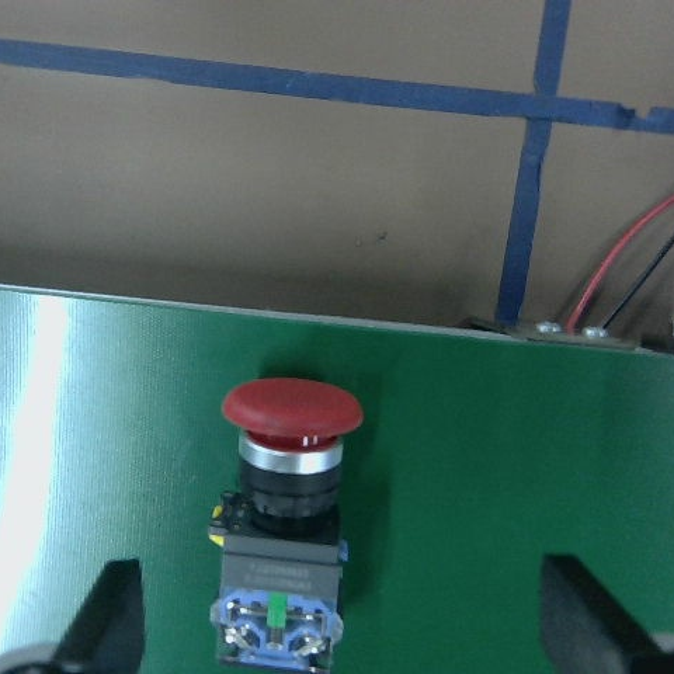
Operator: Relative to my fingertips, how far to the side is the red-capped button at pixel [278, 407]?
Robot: left: 0.015 metres
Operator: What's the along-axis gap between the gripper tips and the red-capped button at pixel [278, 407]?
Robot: about 0.027 metres
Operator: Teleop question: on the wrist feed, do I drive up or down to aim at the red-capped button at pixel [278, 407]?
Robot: up
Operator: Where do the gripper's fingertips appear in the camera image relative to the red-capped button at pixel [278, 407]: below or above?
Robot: below
